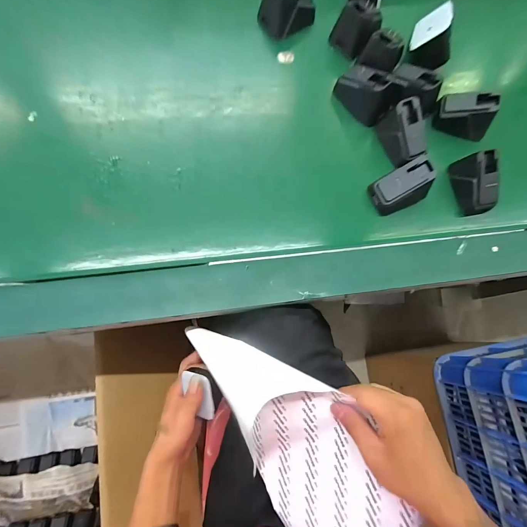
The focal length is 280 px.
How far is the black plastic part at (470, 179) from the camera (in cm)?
33.6
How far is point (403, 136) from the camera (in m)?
0.327
